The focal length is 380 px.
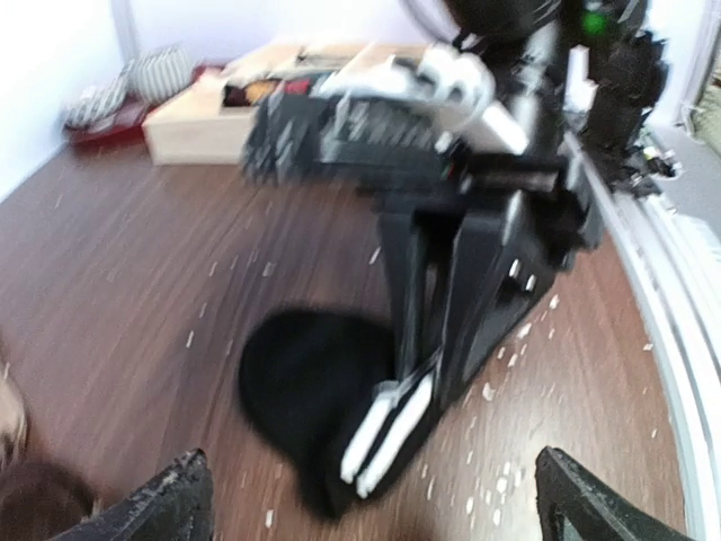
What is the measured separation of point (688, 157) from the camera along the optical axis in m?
0.38

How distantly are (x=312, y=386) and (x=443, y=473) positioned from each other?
0.07 m

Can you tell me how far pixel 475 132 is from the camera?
122 millimetres

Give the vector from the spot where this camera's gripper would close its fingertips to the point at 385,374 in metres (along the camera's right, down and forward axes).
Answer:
(0.006, -0.009, 0.080)

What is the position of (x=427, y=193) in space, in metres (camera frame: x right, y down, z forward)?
(0.022, -0.035, 0.146)

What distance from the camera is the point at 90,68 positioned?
1.543ft

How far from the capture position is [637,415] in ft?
0.52

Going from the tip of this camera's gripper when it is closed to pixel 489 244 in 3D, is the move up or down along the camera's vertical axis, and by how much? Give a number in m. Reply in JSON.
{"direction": "up", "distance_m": 0.065}

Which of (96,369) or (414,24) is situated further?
(414,24)

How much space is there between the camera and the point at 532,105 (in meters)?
0.14

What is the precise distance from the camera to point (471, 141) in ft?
0.43

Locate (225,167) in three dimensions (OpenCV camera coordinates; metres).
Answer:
(-0.139, -0.109, 0.334)

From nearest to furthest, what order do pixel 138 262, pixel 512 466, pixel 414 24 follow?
pixel 512 466, pixel 138 262, pixel 414 24

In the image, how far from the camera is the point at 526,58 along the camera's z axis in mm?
142

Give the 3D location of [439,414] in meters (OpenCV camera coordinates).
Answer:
(0.029, 0.056, 0.151)

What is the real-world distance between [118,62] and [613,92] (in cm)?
80.3

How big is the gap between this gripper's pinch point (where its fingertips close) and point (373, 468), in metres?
0.03

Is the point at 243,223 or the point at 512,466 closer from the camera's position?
the point at 512,466

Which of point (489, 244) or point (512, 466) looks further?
point (512, 466)

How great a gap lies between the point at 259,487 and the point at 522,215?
0.500 feet

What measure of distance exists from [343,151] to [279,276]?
16.0 centimetres

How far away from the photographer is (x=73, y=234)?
0.893ft

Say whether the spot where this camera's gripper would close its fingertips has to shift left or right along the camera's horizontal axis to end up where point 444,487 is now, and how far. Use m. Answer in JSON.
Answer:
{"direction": "right", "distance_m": 0.030}

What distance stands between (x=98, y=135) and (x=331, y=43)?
39.8 centimetres

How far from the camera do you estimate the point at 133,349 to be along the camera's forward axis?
191 millimetres

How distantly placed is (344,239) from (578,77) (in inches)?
20.59

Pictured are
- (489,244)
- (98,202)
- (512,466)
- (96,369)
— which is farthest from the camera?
(98,202)
